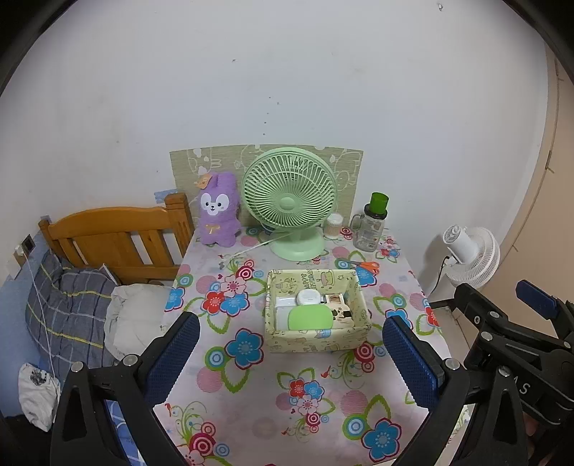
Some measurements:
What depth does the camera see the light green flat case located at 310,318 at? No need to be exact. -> 44 centimetres
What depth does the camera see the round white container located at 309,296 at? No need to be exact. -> 48 centimetres
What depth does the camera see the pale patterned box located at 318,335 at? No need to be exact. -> 37 centimetres
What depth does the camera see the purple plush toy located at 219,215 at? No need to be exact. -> 62 centimetres
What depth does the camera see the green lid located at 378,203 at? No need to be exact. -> 58 centimetres
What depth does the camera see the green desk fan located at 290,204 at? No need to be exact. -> 47 centimetres
